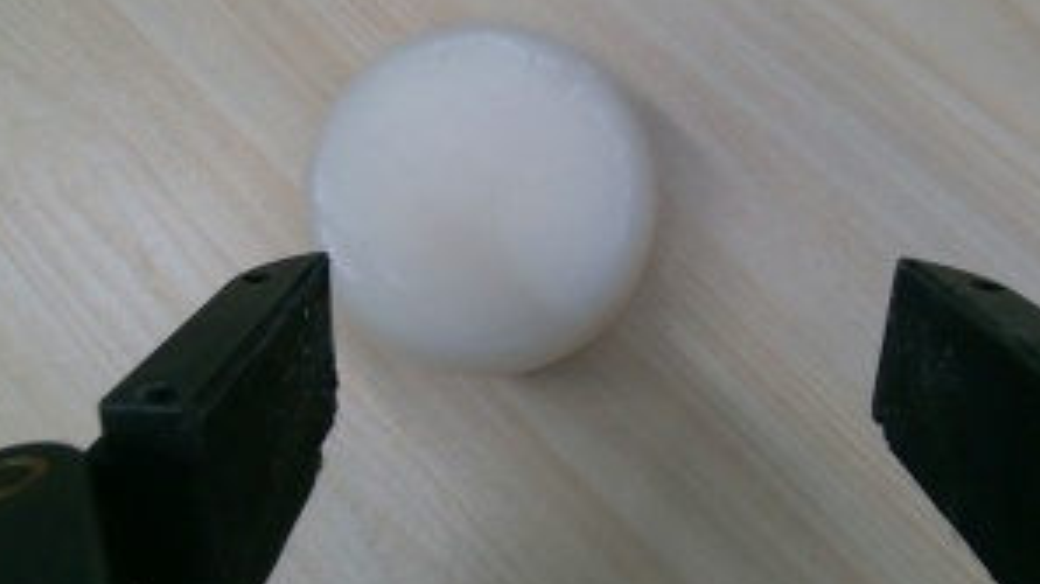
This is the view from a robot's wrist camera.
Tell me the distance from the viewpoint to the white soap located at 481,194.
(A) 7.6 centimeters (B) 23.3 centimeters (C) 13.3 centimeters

C

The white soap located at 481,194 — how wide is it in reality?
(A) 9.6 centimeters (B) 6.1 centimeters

B

